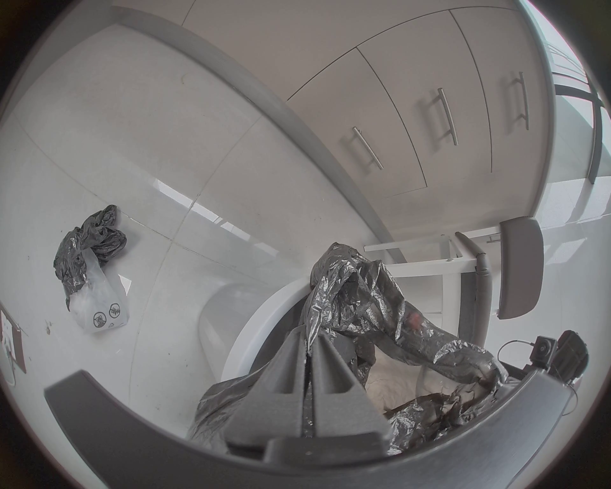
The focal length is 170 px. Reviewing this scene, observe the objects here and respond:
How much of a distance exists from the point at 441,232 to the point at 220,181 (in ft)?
2.884

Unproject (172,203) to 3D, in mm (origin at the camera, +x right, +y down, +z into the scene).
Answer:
(-256, -78, 259)

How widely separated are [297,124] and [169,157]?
0.366 m

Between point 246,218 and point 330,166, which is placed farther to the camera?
point 330,166

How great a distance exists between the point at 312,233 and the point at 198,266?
13.49 inches

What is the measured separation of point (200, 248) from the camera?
0.292 meters

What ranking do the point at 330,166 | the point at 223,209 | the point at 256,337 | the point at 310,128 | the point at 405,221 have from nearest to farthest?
the point at 256,337, the point at 223,209, the point at 310,128, the point at 330,166, the point at 405,221

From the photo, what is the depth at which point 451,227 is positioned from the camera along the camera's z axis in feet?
1.869

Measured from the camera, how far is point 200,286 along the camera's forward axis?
11.16 inches

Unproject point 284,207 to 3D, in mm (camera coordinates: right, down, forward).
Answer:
(-58, -106, 457)

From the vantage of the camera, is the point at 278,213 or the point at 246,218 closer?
the point at 246,218

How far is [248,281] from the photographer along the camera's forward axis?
35.8 cm

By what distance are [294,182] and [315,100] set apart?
24.2cm

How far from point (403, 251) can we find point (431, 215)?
0.320 meters

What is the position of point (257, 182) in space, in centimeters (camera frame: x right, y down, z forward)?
(-12.3, -15.9, 40.0)

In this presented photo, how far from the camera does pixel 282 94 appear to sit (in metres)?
0.323

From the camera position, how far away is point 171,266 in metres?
0.250

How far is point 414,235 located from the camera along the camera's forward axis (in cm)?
71.5

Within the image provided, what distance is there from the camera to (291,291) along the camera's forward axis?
0.461 ft

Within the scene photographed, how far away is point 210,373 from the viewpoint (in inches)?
10.23

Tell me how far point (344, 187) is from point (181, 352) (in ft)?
2.380

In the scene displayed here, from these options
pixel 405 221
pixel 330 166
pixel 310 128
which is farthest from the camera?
pixel 405 221
